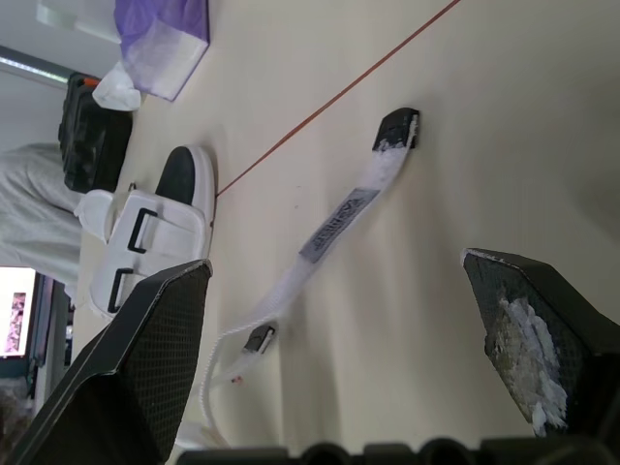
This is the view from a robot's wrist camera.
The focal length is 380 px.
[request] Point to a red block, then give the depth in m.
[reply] Not in this picture.
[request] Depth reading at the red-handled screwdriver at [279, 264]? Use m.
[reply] Not in this picture.
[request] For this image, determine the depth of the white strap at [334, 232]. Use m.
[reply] 0.180
